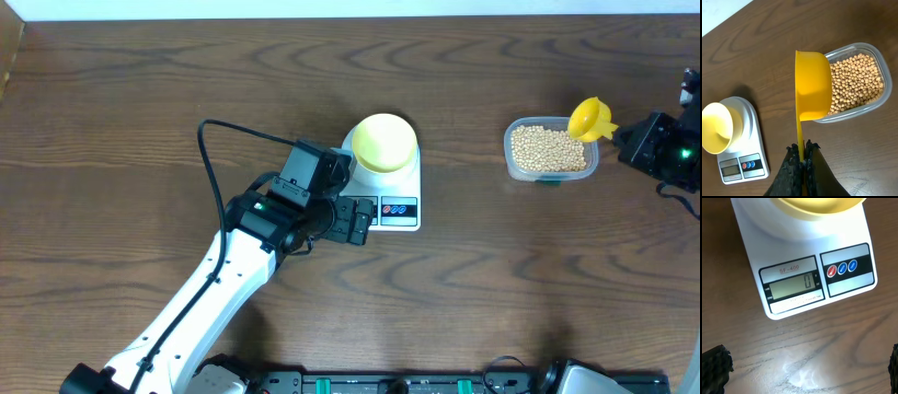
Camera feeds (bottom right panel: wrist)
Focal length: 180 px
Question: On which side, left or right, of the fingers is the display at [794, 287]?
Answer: Looks like left.

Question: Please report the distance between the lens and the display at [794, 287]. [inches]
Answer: 8.1 inches.

